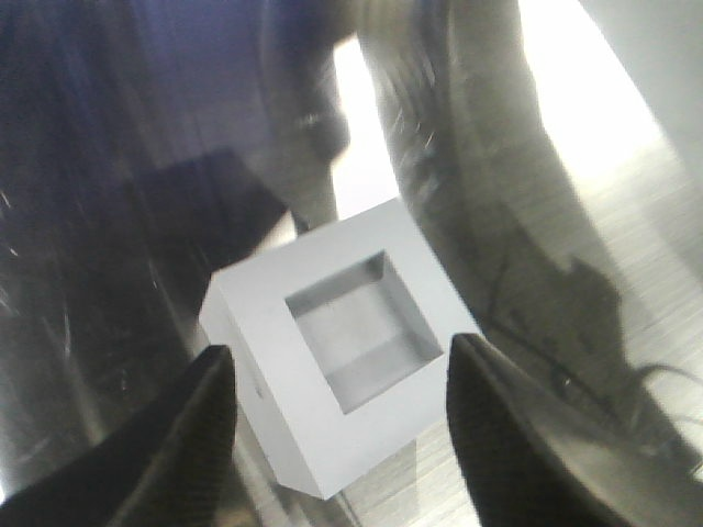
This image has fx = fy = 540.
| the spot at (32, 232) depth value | 26.8 cm. |
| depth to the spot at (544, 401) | 8.9 cm. |
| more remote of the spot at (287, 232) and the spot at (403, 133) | The spot at (403, 133). |
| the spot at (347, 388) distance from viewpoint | 21.5 cm. |
